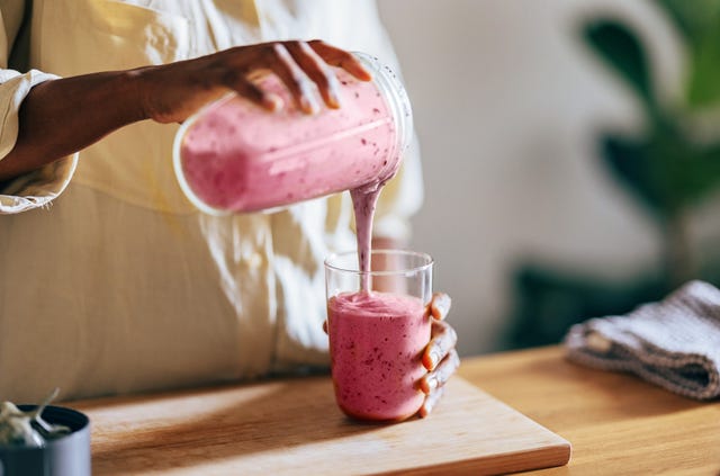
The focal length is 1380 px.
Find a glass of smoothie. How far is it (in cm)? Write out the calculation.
Position in the image: (379, 331)
Edges: (377, 419), (379, 250)
Apparent size = √((379 - 377)² + (419 - 250)²) = 169 px
Real size ≈ 12.9 cm
Depth = focal length · real size / apparent size = 1380 · 12.9 / 169 = 105.3 cm
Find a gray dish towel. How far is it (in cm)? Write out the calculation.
Position in the image: (659, 342)
Edges: (565, 344), (719, 340)
Apparent size = √((719 - 565)² + (344 - 340)²) = 154 px
Real size ≈ 13.7 cm
Depth = focal length · real size / apparent size = 1380 · 13.7 / 154 = 122.8 cm
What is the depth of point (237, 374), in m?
1.177
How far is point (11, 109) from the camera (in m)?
0.960
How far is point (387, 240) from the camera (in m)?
1.337
